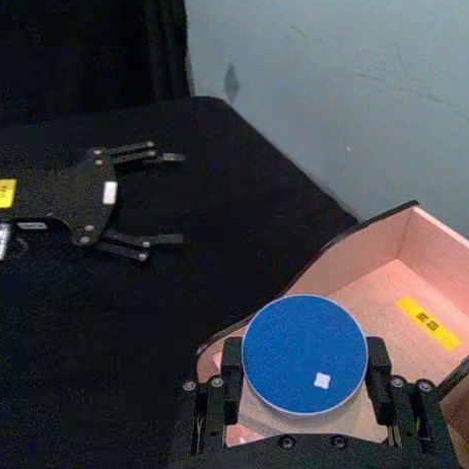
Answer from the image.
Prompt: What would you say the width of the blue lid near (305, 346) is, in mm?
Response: About 46 mm.

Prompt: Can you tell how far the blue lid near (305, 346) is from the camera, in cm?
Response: About 14.9 cm.

